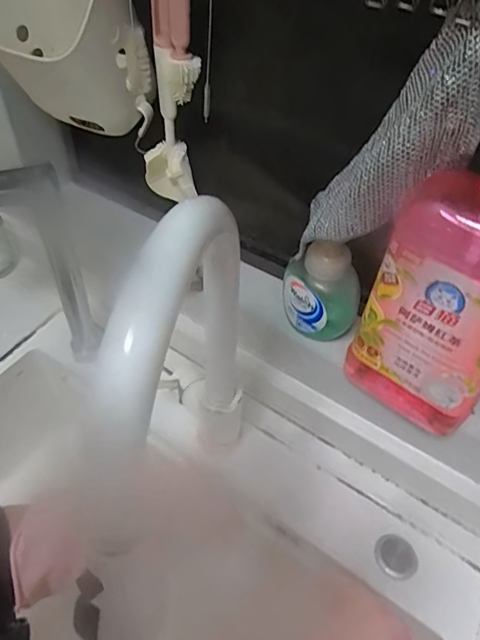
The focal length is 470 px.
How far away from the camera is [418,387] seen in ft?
1.373

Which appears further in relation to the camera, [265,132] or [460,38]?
[265,132]

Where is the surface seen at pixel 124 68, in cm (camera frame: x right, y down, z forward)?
(-11.2, -24.5, 44.1)

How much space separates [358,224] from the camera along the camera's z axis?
0.380 m

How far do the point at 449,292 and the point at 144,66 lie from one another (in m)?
0.320

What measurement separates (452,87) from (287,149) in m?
0.261

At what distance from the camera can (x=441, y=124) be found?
1.060 ft

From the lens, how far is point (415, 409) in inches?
18.49

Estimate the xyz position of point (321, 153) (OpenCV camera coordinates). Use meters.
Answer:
(0.099, -0.202, 0.568)

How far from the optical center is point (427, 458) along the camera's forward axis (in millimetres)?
504

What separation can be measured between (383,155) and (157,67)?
0.759ft

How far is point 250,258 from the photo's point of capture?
1.860ft

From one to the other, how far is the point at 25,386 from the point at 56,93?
0.372m

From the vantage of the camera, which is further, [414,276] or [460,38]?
[414,276]

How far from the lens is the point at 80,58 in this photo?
40.7cm

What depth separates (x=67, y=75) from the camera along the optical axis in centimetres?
42.4

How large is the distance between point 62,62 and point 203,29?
0.132 m

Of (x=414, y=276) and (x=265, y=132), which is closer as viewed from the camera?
(x=414, y=276)

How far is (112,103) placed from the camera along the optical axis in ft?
1.542

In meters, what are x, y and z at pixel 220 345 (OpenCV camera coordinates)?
(-0.018, 0.022, 0.435)

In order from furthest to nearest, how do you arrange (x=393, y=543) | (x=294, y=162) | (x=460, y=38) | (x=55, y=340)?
1. (x=55, y=340)
2. (x=294, y=162)
3. (x=393, y=543)
4. (x=460, y=38)

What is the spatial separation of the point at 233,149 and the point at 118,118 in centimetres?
12.9

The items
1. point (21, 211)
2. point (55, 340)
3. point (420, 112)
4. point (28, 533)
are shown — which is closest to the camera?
point (420, 112)
